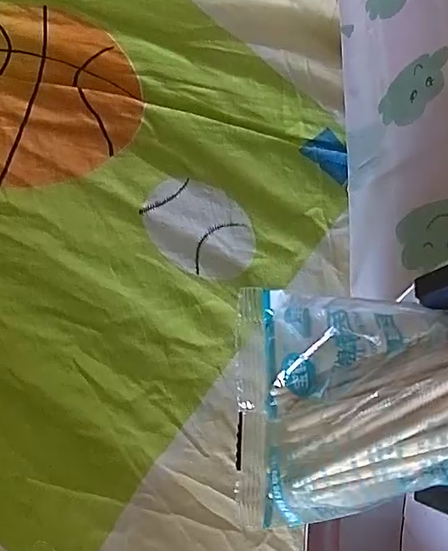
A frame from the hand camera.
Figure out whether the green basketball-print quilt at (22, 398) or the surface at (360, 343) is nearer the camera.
the surface at (360, 343)
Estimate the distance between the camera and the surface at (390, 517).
9.1 inches
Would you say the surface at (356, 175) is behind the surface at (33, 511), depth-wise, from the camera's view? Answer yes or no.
yes
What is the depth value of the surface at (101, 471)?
10.1 inches
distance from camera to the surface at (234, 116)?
12.8 inches
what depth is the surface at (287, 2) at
14.3 inches
